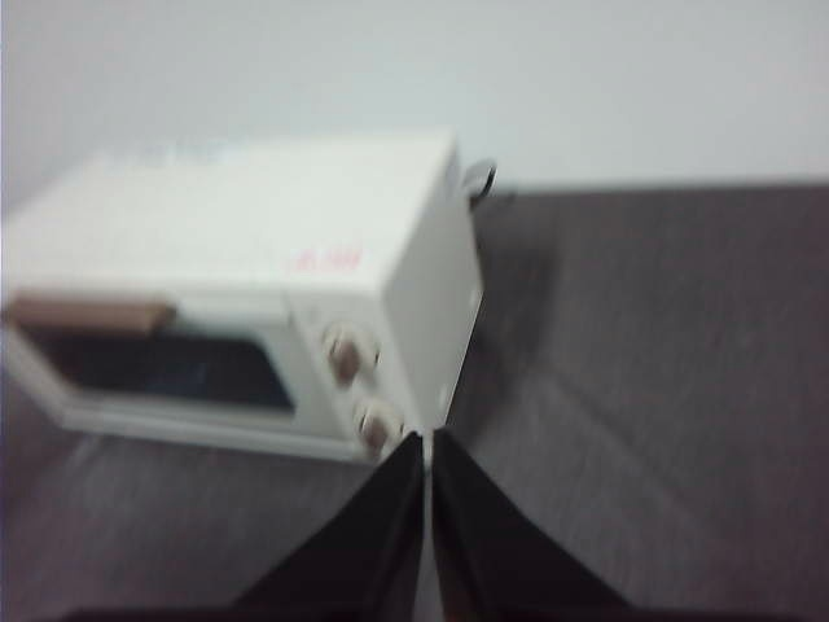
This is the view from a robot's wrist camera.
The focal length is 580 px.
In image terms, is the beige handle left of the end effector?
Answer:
yep
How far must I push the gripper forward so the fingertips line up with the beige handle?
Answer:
The beige handle: 25.6 cm.
